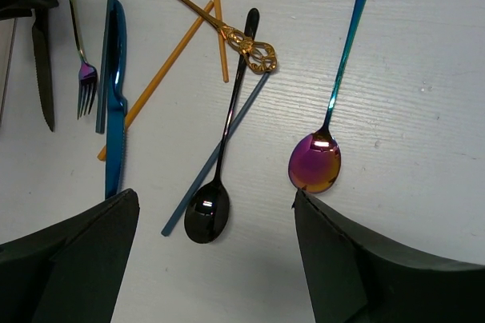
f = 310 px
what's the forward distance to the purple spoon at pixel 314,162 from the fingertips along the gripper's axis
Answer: Around 2.8 in
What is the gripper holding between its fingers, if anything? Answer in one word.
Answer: Nothing
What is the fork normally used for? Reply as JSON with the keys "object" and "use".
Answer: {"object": "fork", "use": "picking up and eating food"}
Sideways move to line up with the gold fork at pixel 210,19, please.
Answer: 0.5 in left
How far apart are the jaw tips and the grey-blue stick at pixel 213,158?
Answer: Around 5.4 in
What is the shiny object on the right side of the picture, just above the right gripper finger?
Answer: It is a spoon with a purple, iridescent bowl.
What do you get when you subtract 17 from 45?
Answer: Subtracting 17 from 45 gives 28.
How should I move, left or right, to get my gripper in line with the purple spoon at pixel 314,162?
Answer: Right
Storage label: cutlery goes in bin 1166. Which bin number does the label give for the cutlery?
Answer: The label gives bin 1166.
